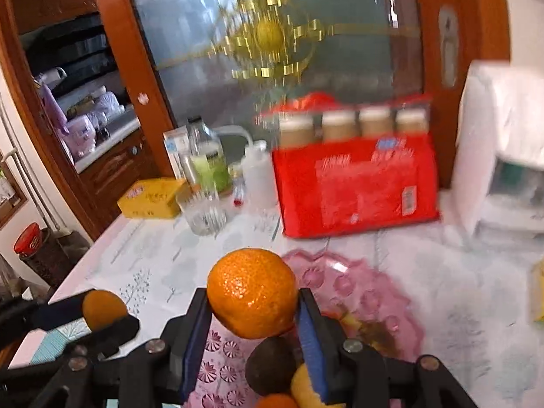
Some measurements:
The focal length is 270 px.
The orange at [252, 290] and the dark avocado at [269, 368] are 20.2 centimetres apart.
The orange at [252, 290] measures 3.9 centimetres across.
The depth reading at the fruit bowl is 31.8 centimetres.
